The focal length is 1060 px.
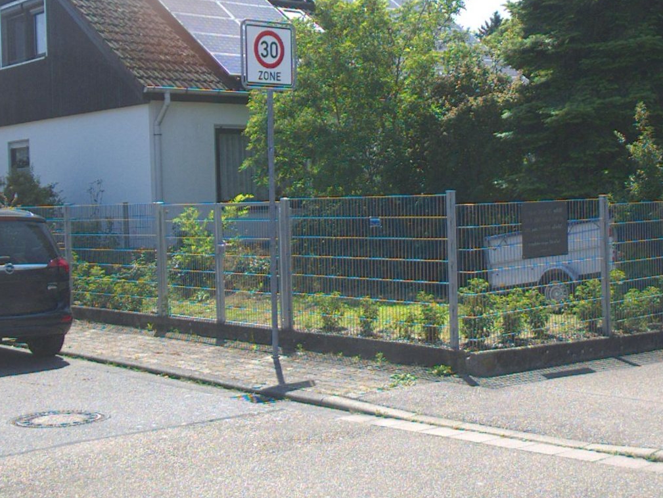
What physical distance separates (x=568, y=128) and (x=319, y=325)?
6936 millimetres

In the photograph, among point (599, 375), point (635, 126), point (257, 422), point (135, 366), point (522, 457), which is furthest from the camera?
point (635, 126)

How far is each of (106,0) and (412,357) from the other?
13558mm

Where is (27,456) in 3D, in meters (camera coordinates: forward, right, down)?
(7.31, -2.06, 1.34)

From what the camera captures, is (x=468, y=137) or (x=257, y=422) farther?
(x=468, y=137)

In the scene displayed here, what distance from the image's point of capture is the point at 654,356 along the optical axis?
11237 mm

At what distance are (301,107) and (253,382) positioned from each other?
8810 millimetres

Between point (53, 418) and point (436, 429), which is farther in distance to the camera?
point (53, 418)

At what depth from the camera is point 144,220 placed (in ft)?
64.5

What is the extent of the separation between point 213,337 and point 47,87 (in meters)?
11.2

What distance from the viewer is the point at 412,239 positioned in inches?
712

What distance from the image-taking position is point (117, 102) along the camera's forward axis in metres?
20.1

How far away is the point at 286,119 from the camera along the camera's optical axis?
19.3 metres

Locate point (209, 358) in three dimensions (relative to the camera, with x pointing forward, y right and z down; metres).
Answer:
(11.37, -1.30, 1.11)

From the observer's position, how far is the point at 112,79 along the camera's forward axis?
20122mm

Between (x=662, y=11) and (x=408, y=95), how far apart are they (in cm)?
421

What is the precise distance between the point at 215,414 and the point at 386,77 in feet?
31.4

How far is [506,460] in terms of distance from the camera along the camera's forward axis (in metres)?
6.73

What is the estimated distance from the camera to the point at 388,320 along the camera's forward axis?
12471 mm

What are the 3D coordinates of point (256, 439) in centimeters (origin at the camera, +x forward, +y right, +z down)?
(754, -53, 128)

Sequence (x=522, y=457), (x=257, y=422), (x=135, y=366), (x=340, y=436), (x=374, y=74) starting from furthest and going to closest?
(x=374, y=74) > (x=135, y=366) > (x=257, y=422) > (x=340, y=436) > (x=522, y=457)

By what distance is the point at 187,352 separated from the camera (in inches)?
468

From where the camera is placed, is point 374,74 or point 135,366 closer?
point 135,366
